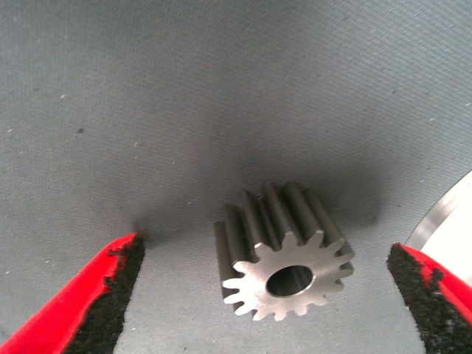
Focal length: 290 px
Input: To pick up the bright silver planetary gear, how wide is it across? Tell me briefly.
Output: 4 cm, roughly.
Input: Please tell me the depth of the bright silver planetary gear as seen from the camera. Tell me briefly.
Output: Depth: 8 cm.
